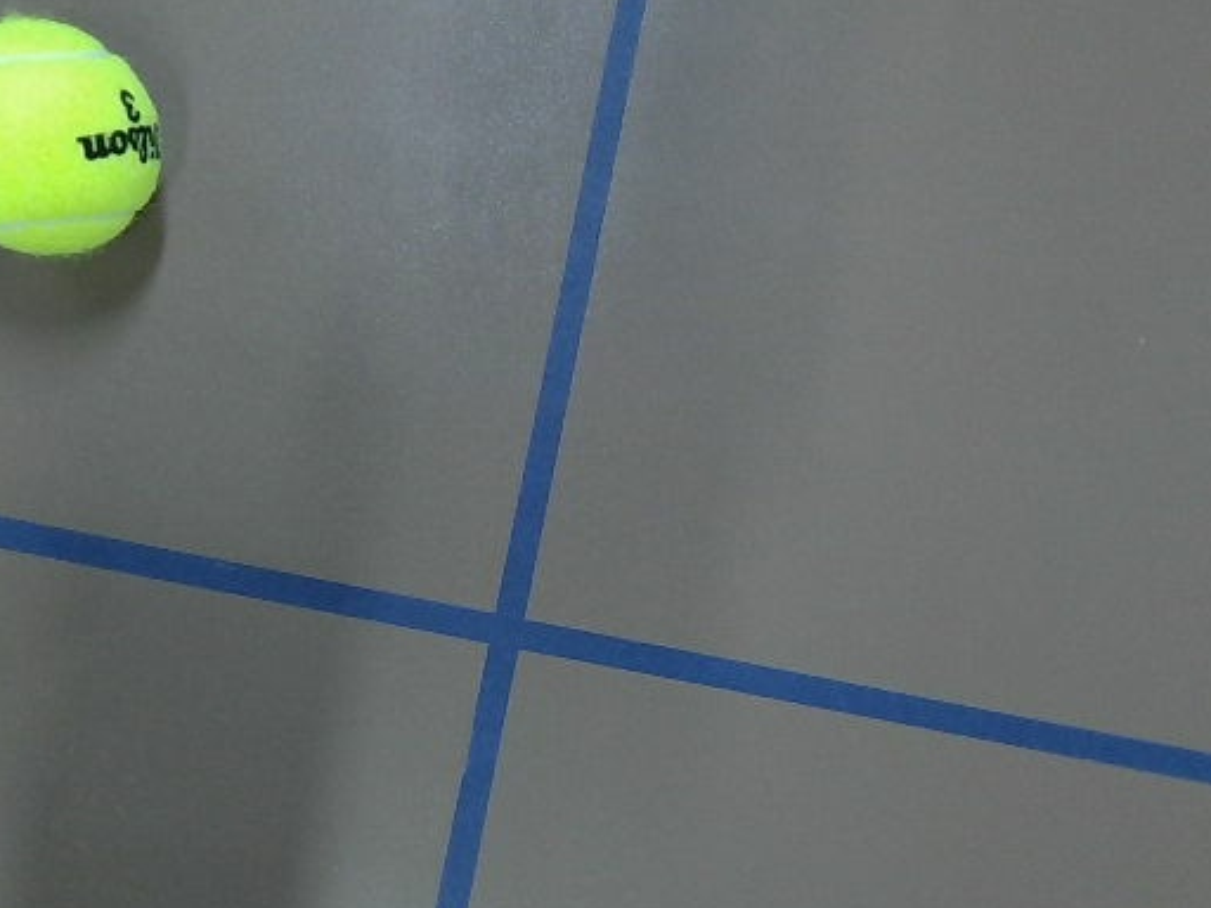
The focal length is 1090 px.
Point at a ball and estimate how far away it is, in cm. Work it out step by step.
Position in the image: (39, 133)
Opposite edges: (39, 17), (39, 254)
Span in the image = 254 − 17 = 237 px
Physical span ≈ 6.8 cm
Distance from the camera = focal length × physical span / span in the image = 1090 × 6.8 / 237 = 31.3 cm
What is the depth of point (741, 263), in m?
0.382
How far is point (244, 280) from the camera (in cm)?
36.8
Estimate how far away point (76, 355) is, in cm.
36.1
